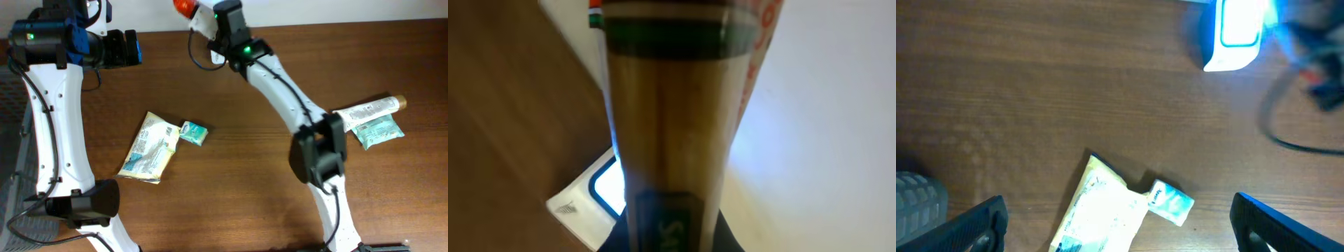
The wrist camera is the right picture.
Question: The scanner @ (1234, 35): nearer than 50cm to the end effector's fingertips? (Y/N)
Answer: Y

